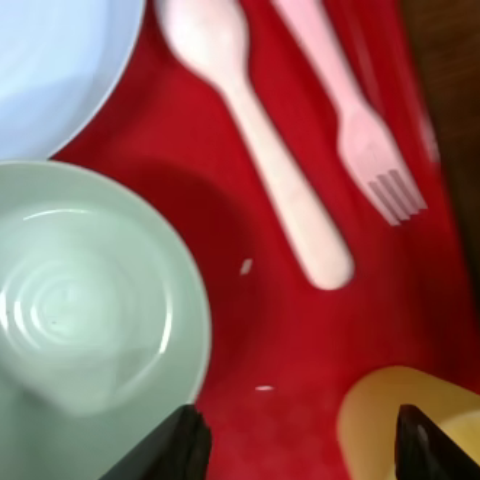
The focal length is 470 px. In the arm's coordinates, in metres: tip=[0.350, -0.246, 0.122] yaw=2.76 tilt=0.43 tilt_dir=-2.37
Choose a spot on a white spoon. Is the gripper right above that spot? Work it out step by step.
White spoon: at (203, 23)
Where the gripper would land: (251, 316)
Offset right in the picture ≈ -0.021 m
Offset up in the picture ≈ 0.127 m
Picture right, in the arm's axes = (cos(yaw), sin(yaw)) = (cos(2.76), sin(2.76)) = (-0.928, 0.372)
Picture up, in the arm's axes = (-sin(yaw), cos(yaw)) = (-0.372, -0.928)
Move = offset right * picture right + offset up * picture up = -0.021 * (-0.928, 0.372) + 0.127 * (-0.372, -0.928) = (-0.028, -0.126) m
Target = tip + move = (0.350, -0.246) + (-0.028, -0.126) = (0.322, -0.372) m
Length of the move = sqrt((-0.028)^2 + (-0.126)^2) = 0.129 m
Lined up (within 0.02 m)? 0.129 >= 0.02, so no
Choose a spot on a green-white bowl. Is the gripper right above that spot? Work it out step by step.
Green-white bowl: at (26, 324)
Where the gripper would land: (251, 316)
Offset right in the picture ≈ -0.097 m
Offset up in the picture ≈ 0.000 m
Picture right, in the arm's axes = (cos(yaw), sin(yaw)) = (cos(2.76), sin(2.76)) = (-0.928, 0.372)
Picture up, in the arm's axes = (-sin(yaw), cos(yaw)) = (-0.372, -0.928)
Move = offset right * picture right + offset up * picture up = -0.097 * (-0.928, 0.372) + 0.000 * (-0.372, -0.928) = (0.090, -0.036) m
Target = tip + move = (0.350, -0.246) + (0.090, -0.036) = (0.440, -0.282) m
Length of the move = sqrt(0.090^2 + (-0.036)^2) = 0.097 m
Lined up (within 0.02 m)? 0.097 >= 0.02, so no
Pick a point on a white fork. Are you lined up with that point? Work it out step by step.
White fork: at (367, 150)
Where the gripper would land: (251, 316)
Offset right in the picture ≈ 0.053 m
Offset up in the picture ≈ 0.077 m
Picture right, in the arm's axes = (cos(yaw), sin(yaw)) = (cos(2.76), sin(2.76)) = (-0.928, 0.372)
Picture up, in the arm's axes = (-sin(yaw), cos(yaw)) = (-0.372, -0.928)
Move = offset right * picture right + offset up * picture up = 0.053 * (-0.928, 0.372) + 0.077 * (-0.372, -0.928) = (-0.078, -0.052) m
Target = tip + move = (0.350, -0.246) + (-0.078, -0.052) = (0.272, -0.298) m
Length of the move = sqrt((-0.078)^2 + (-0.052)^2) = 0.094 m
Lined up (within 0.02 m)? 0.094 >= 0.02, so no
